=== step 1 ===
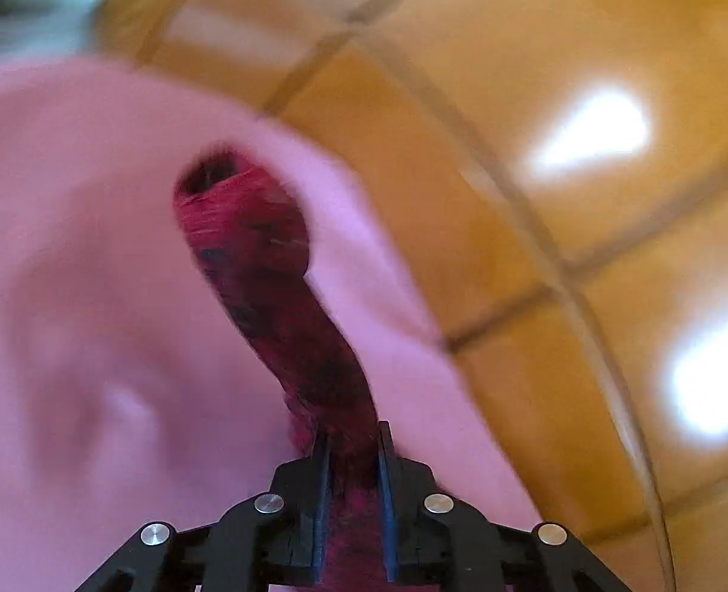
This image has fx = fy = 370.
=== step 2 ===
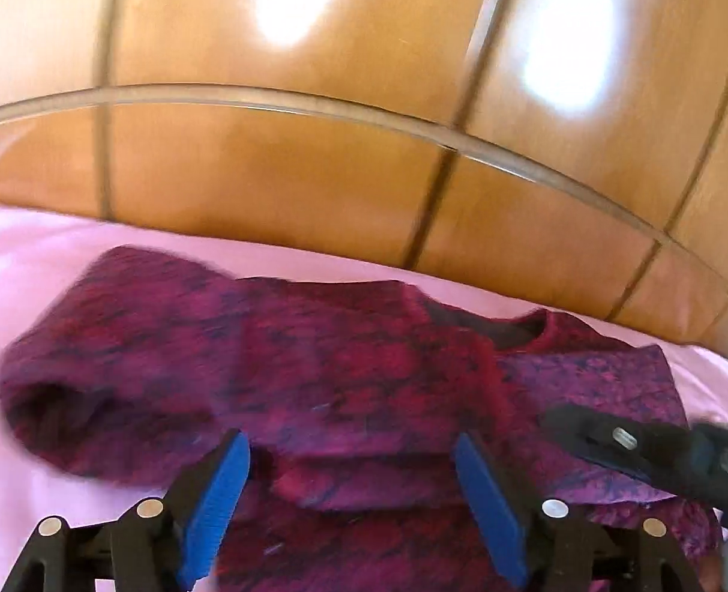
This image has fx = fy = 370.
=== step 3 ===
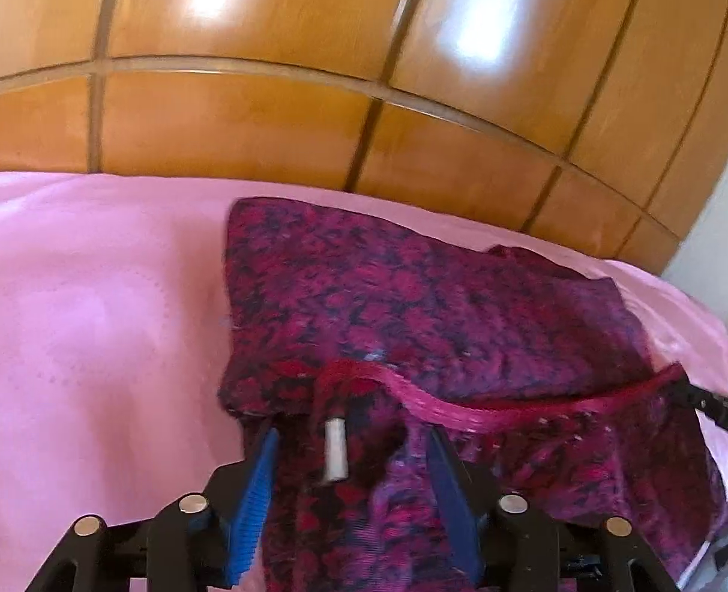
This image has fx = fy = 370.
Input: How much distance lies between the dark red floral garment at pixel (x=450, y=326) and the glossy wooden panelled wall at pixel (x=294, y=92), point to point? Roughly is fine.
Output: 40 centimetres.
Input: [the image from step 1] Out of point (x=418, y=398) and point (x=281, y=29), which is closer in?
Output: Point (x=418, y=398).
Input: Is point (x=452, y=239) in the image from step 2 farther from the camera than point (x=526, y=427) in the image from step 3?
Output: Yes.
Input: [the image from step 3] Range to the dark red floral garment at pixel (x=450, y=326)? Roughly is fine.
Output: 21 centimetres.
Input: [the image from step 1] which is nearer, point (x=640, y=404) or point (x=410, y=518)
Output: Point (x=410, y=518).
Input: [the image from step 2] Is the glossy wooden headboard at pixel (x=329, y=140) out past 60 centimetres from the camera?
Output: No.
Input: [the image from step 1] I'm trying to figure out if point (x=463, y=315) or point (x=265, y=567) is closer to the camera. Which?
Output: Point (x=265, y=567).
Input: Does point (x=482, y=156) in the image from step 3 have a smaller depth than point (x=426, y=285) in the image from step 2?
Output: No.
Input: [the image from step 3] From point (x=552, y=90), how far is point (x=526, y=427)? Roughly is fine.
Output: 62 centimetres.
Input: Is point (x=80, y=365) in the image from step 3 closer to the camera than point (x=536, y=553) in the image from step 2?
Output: No.
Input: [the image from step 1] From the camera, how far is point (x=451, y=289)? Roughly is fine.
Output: 43 centimetres.
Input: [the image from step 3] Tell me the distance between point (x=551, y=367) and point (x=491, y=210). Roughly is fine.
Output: 53 centimetres.
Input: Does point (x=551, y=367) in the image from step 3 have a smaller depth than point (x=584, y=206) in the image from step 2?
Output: Yes.
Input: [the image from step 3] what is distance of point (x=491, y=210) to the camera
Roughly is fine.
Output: 68 centimetres.
